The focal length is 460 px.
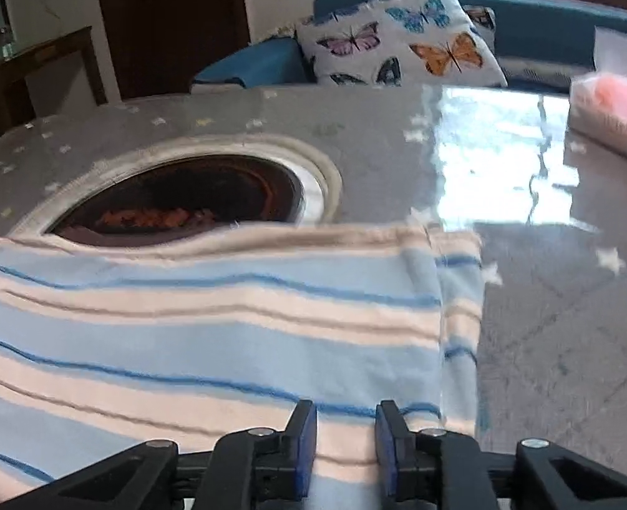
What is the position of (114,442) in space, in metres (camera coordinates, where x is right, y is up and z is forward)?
(-0.090, -0.080, 0.180)

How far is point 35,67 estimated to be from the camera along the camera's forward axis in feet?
6.239

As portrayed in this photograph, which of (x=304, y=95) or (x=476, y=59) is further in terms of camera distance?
(x=476, y=59)

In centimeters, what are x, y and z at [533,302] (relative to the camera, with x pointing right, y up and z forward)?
(11.6, -2.3, 22.4)

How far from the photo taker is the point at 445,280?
0.768 ft

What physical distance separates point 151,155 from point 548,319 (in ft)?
1.372

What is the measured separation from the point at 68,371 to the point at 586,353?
266mm

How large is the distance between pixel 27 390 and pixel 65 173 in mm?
347

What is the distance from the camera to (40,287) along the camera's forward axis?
0.952ft

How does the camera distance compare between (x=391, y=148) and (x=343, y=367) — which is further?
(x=391, y=148)

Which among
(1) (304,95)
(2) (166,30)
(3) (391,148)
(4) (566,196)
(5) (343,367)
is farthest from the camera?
(2) (166,30)

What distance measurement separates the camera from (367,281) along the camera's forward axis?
0.234 metres

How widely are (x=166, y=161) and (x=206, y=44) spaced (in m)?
2.126

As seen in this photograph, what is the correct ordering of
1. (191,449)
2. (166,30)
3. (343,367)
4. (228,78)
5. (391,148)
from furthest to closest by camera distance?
(166,30)
(228,78)
(391,148)
(343,367)
(191,449)

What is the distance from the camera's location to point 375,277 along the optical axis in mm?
235

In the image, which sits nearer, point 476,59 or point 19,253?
point 19,253

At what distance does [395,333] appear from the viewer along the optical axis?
7.97 inches

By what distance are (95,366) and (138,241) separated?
12.8 cm

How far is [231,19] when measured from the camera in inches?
84.59

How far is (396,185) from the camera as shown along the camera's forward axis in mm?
344

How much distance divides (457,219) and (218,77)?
1.218 meters

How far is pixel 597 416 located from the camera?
6.38 inches

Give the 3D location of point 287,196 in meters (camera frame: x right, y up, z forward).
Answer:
(-0.020, 0.045, 0.358)
